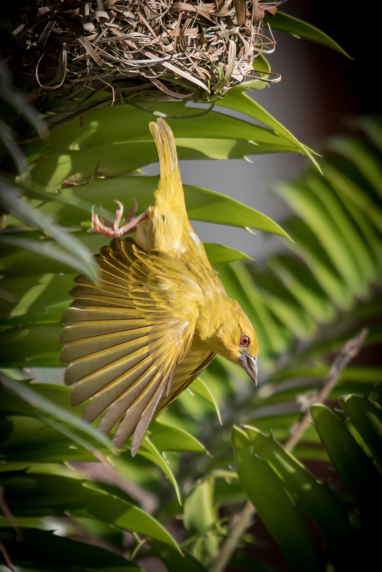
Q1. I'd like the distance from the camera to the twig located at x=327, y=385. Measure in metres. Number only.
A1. 0.219

